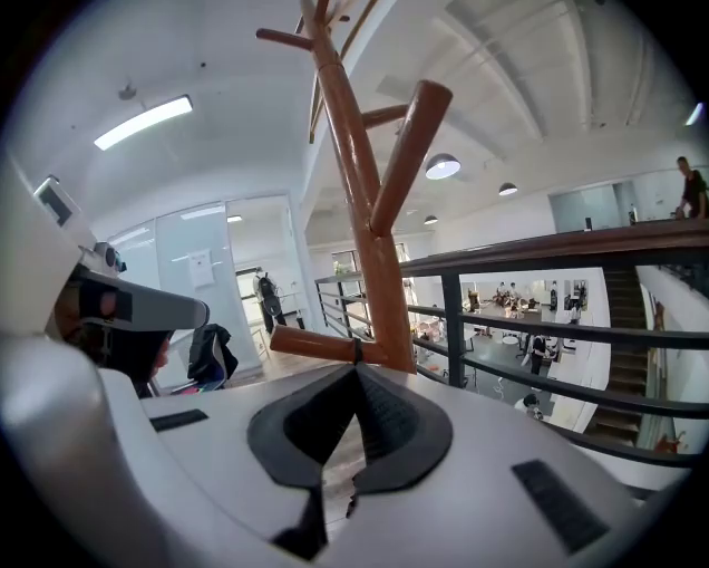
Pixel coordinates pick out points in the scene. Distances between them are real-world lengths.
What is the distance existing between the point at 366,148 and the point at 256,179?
2.71m

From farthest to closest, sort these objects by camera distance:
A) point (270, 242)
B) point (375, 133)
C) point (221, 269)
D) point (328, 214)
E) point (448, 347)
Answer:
point (328, 214), point (270, 242), point (375, 133), point (221, 269), point (448, 347)

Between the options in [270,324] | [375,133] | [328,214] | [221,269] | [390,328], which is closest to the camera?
[390,328]

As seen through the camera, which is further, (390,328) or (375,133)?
(375,133)

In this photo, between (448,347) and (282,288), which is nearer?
(448,347)

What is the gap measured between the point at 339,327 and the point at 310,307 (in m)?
0.54

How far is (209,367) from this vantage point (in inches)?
38.55

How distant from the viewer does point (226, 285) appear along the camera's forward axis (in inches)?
77.08

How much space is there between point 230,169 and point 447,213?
6044mm

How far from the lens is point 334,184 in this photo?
3854 mm

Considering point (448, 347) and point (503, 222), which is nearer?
point (448, 347)

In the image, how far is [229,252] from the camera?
6.410 ft

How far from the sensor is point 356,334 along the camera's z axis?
1717mm

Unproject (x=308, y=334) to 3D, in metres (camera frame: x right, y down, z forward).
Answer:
(-0.034, 0.037, 0.119)

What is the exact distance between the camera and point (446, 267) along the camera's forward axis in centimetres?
54.7

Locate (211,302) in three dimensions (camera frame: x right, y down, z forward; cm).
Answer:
(-193.4, 26.1, 187.4)

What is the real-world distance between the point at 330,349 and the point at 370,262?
7.2 cm

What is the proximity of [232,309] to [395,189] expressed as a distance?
257.4 centimetres

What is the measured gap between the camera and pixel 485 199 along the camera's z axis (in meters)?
3.89

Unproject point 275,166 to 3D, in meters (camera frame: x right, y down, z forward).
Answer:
(-1.167, -1.728, 2.060)

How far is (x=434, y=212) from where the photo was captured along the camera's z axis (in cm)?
548.1

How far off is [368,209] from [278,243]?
440.5 cm

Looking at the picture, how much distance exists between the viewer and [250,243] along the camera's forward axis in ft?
12.23
